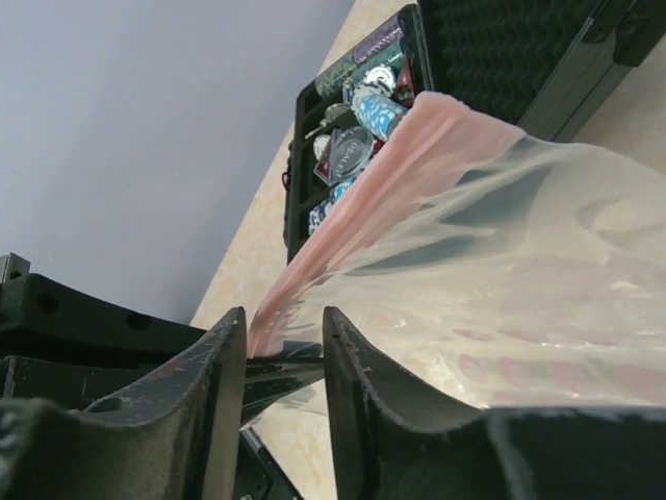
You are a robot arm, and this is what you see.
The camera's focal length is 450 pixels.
How far would I have to move to get from the point at x=622, y=232 to the point at x=621, y=36 in a straight line, in cm? -> They're about 13.0 centimetres apart.
Of the point at x=621, y=113 and the point at x=27, y=170, which one is farther from the camera? -> The point at x=27, y=170 is the farther one.
what depth is the point at x=621, y=36 at
[cm] -> Roughly 23.3 centimetres from the viewpoint.
